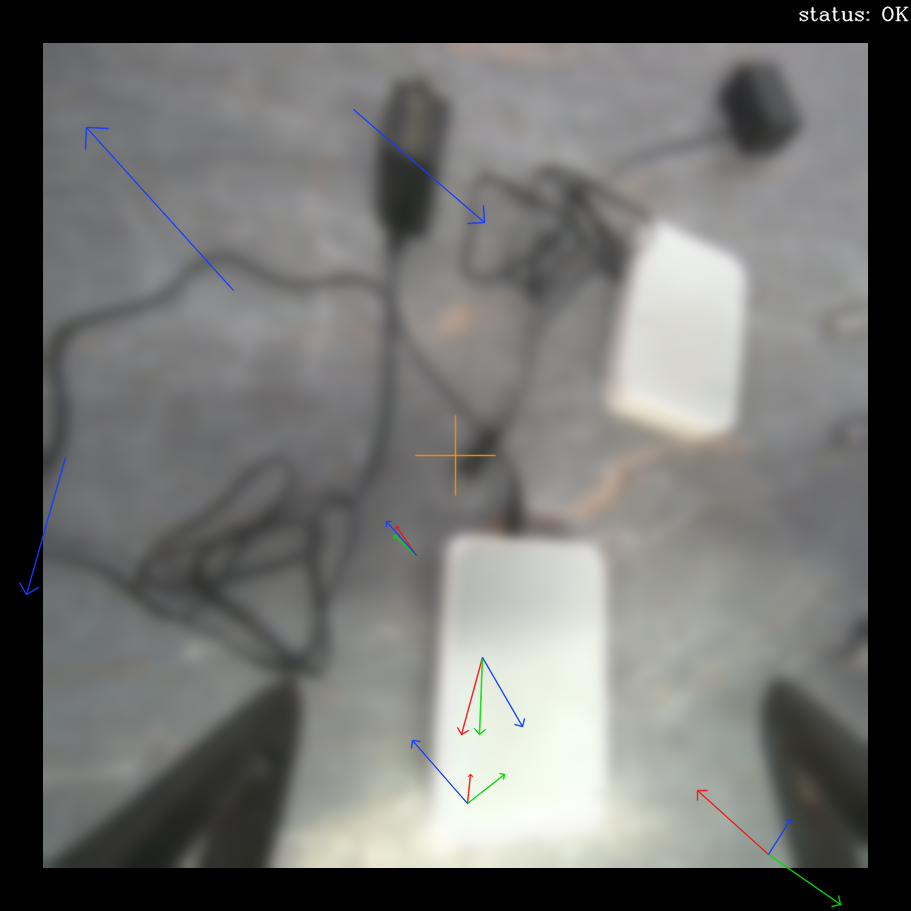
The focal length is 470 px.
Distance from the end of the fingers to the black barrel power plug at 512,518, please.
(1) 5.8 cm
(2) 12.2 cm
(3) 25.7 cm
2
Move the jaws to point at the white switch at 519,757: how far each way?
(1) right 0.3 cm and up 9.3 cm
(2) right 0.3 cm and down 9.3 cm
2
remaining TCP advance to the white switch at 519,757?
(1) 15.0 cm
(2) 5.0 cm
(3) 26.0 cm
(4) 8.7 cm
2
